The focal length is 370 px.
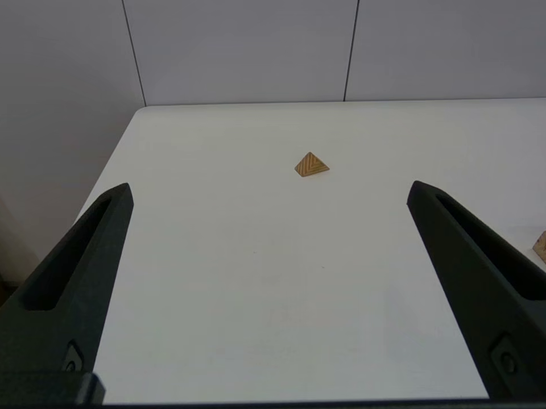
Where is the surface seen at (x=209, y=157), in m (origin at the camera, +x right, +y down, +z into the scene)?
(-0.102, -0.075, 0.582)

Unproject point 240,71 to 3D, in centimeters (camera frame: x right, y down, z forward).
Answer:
(-6.3, -25.1, 69.4)

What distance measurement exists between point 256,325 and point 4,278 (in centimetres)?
115.8

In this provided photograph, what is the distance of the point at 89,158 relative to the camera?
0.809 m

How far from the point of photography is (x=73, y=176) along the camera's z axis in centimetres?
84.1

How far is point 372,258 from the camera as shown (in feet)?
1.405

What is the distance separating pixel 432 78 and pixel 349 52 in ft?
0.575

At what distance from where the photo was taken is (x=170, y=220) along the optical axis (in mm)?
468

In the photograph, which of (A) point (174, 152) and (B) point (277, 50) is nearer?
(A) point (174, 152)

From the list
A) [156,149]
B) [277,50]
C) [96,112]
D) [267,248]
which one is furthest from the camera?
[96,112]

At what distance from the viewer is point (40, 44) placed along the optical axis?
643 mm

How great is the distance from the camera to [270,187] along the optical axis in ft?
1.721

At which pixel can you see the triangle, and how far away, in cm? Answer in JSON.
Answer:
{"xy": [310, 165], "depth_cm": 54.8}

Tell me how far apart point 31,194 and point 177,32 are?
0.573 m

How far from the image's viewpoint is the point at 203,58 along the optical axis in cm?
67.3

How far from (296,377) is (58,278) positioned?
28.1 cm

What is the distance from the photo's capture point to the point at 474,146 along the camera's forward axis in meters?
0.620

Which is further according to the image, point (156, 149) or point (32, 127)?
point (32, 127)
